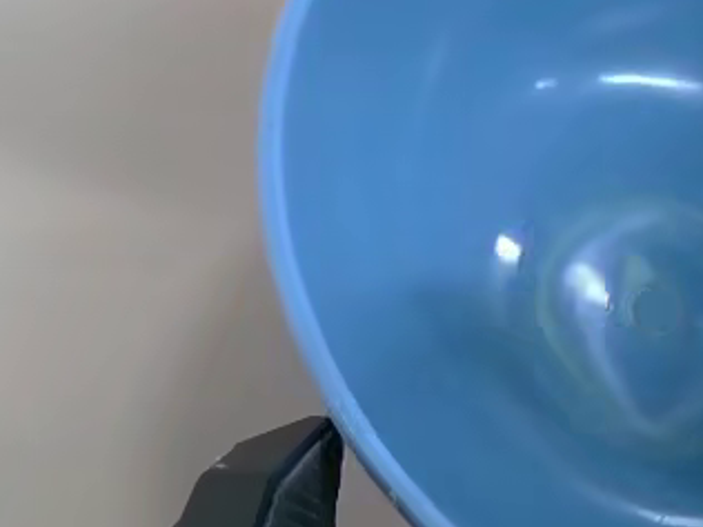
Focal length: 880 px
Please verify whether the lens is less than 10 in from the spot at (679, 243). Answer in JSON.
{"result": true}
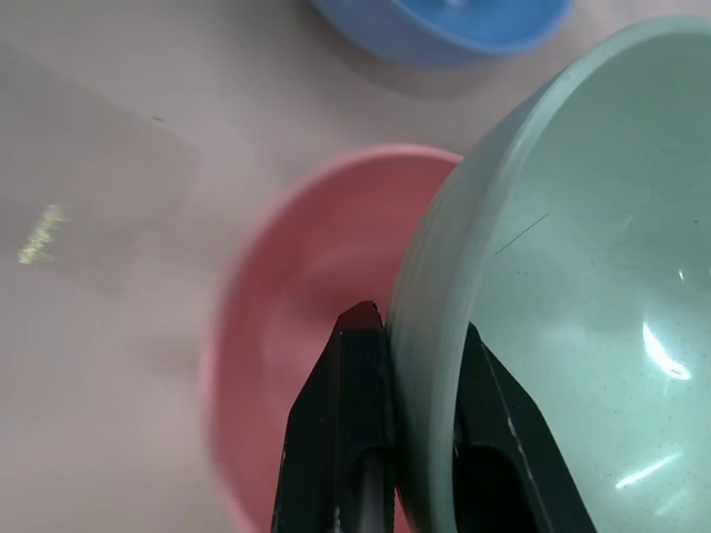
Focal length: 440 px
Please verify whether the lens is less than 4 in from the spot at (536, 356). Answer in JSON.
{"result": false}
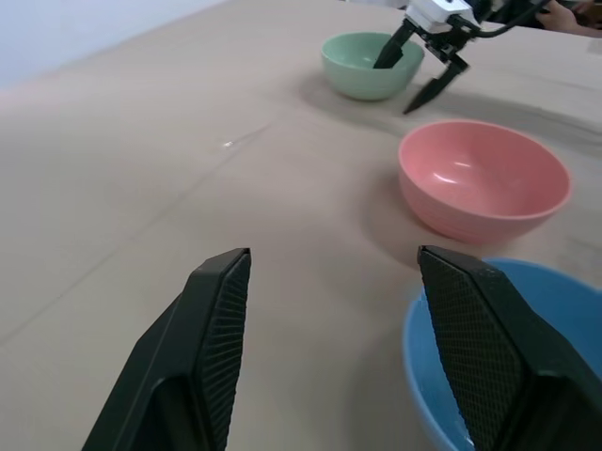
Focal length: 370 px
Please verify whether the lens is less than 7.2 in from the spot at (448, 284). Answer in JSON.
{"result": true}
